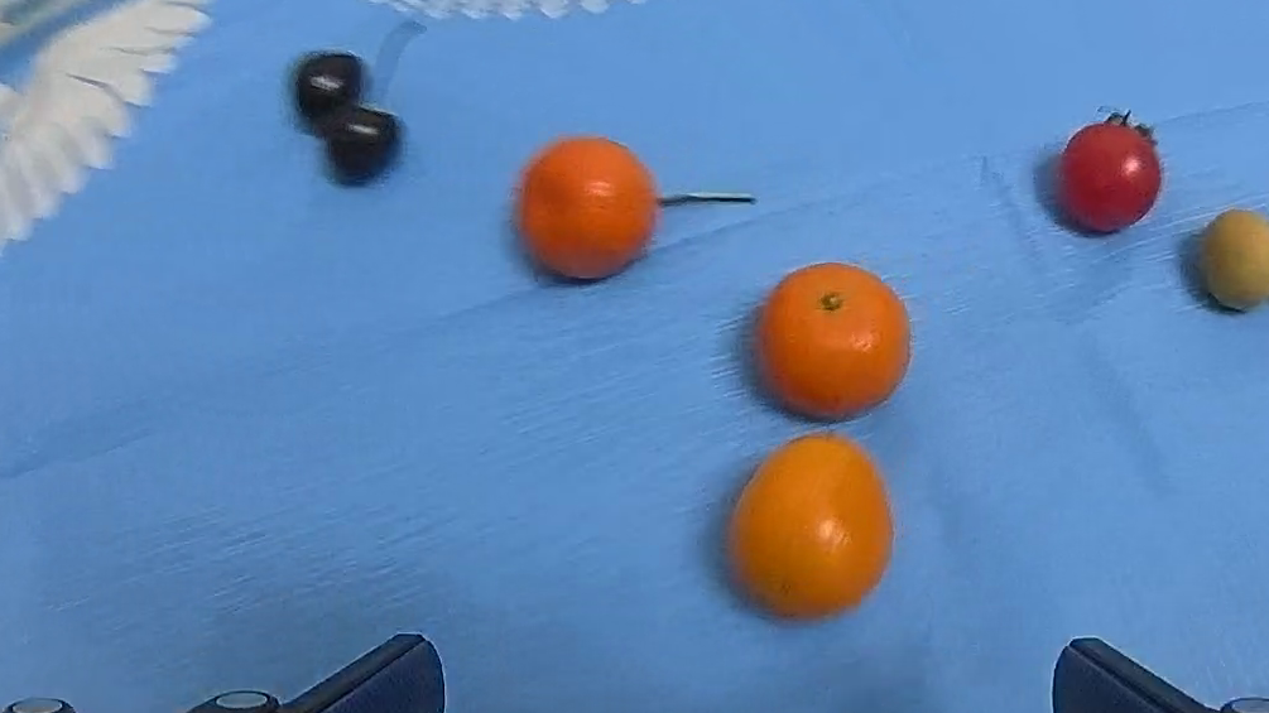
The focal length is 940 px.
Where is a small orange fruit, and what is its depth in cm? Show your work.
Location: (812, 524)
Opposite edges: (787, 443), (830, 615)
Size in pixels = √((830 - 787)² + (615 - 443)²) = 177 px
Real size ≈ 3.8 cm
Depth = focal length · real size / size in pixels = 940 · 3.8 / 177 = 20.2 cm
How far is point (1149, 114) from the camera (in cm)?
28.6
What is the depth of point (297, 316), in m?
0.25
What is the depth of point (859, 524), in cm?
19.9
